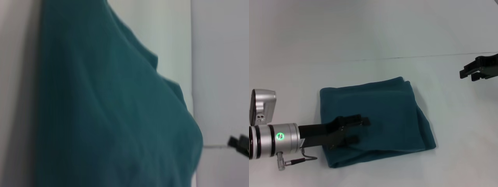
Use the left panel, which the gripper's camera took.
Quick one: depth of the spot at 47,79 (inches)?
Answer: About 6.1 inches.
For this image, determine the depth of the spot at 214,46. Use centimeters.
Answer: About 84.7 centimeters.
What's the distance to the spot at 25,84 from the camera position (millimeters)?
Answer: About 148 millimeters.
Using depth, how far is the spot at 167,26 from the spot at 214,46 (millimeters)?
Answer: About 375 millimeters.
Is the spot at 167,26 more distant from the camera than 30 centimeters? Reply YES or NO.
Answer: YES.
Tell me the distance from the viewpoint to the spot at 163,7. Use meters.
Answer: About 0.522 meters.
